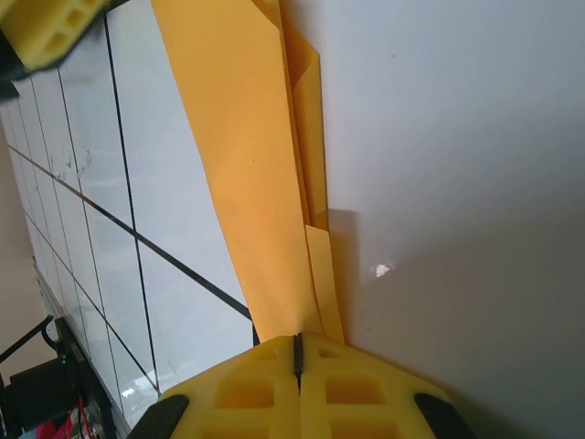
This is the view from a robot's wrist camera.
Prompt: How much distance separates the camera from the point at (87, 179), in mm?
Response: 229 millimeters

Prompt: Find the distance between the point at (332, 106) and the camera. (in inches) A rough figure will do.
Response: 3 inches

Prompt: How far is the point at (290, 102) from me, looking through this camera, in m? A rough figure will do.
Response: 0.07 meters

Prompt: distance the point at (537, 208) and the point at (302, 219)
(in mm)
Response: 44 millimeters

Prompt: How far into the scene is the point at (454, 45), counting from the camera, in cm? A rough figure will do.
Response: 5 centimeters

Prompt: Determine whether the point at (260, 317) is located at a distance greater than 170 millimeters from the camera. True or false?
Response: false

